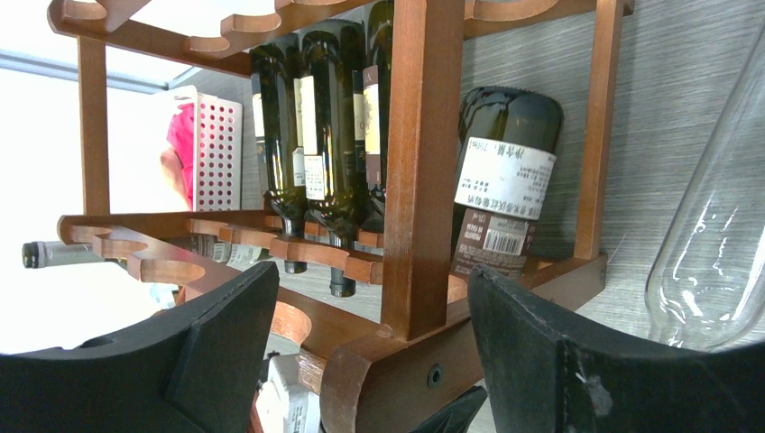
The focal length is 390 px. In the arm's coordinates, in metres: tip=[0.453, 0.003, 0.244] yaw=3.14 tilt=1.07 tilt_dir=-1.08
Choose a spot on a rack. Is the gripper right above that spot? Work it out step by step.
Rack: pixel (367, 360)
Spot straight below the gripper: (524, 249)
Gap right in the picture ≈ 0.027 m, ignoring height (the point only appears left of the landing spot because of the viewpoint)
Gap up in the picture ≈ -0.021 m
Picture right, in the arm's axes = (cos(yaw), sin(yaw)) = (cos(3.14), sin(3.14)) = (-1.000, 0.002)
Picture up, in the arm's axes = (-sin(yaw), cos(yaw)) = (-0.002, -1.000)
Move = gap right × picture right + gap up × picture up = 0.027 × (-1.000, 0.002) + (-0.021) × (-0.002, -1.000) = (-0.027, 0.021) m
New position = tip + move = (0.453, 0.003) + (-0.027, 0.021) = (0.426, 0.024) m
Distance to move = √((-0.027)² + 0.021²) = 0.034 m
Lined up (within 0.02 m)? 0.034 ≥ 0.02, so no
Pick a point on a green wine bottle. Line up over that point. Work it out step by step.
Green wine bottle: pixel (511, 117)
Spot straight below the gripper: (524, 249)
Gap right in the picture ≈ -0.001 m
Gap up in the picture ≈ 0.086 m
Picture right, in the arm's axes = (cos(yaw), sin(yaw)) = (cos(3.14), sin(3.14)) = (-1.000, 0.002)
Picture up, in the arm's axes = (-sin(yaw), cos(yaw)) = (-0.002, -1.000)
Move = gap right × picture right + gap up × picture up = -0.001 × (-1.000, 0.002) + 0.086 × (-0.002, -1.000) = (0.001, -0.086) m
New position = tip + move = (0.453, 0.003) + (0.001, -0.086) = (0.454, -0.083) m
Distance to move = √(0.001² + (-0.086)²) = 0.086 m
Lined up to begin with (within 0.02 m)? 0.086 ≥ 0.02, so no
